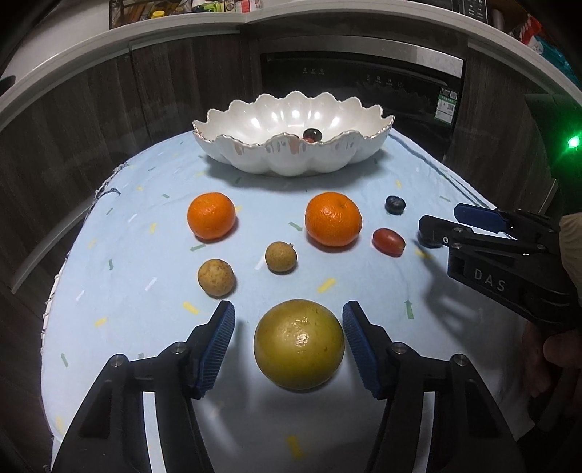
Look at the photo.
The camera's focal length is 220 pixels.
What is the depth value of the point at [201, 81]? 47.6 cm
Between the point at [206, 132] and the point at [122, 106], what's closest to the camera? the point at [206, 132]
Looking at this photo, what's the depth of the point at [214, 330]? 8.5 cm
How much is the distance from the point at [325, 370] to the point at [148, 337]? 12.5 cm
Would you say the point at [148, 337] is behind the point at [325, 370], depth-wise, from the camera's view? yes
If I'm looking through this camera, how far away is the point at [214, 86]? 51.9 cm
